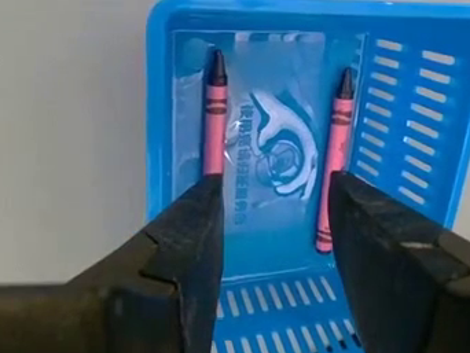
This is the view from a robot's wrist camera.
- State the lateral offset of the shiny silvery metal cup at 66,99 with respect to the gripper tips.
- I don't see any shiny silvery metal cup in this image.
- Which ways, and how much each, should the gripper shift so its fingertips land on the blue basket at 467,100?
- It needs 70 millimeters to the right, 10 millimeters up and 50 millimeters forward.
